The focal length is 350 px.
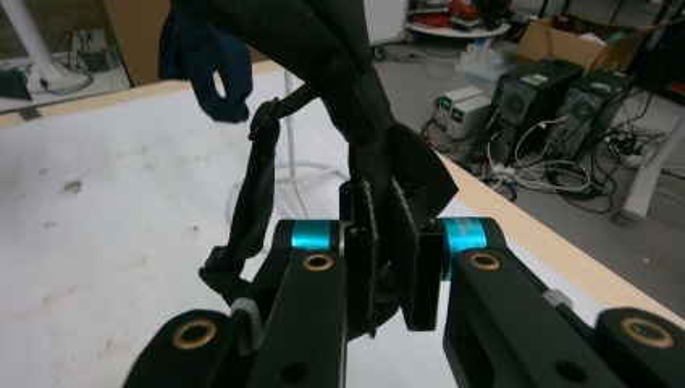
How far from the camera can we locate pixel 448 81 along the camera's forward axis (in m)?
2.224

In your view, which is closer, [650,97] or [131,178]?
[131,178]

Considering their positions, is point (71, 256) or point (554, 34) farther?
point (554, 34)

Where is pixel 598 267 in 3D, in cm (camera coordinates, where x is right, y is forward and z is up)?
(24.8, 33.8, -7.2)

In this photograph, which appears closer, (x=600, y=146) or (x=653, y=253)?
(x=653, y=253)

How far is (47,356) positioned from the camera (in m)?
0.240

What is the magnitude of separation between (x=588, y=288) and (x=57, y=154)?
1.925ft

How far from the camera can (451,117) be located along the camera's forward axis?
1.650 meters

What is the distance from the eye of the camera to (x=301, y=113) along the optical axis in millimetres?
507

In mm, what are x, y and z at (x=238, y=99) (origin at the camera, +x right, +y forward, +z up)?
(-71, 237, 63)

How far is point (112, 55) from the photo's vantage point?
194.0 centimetres

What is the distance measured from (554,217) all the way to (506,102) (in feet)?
1.602

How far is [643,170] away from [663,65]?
1117 mm

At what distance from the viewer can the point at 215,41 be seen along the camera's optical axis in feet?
0.690

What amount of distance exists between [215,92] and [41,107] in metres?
0.426

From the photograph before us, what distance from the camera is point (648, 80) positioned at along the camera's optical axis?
6.968 ft

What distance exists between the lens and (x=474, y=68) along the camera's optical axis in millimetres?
2346
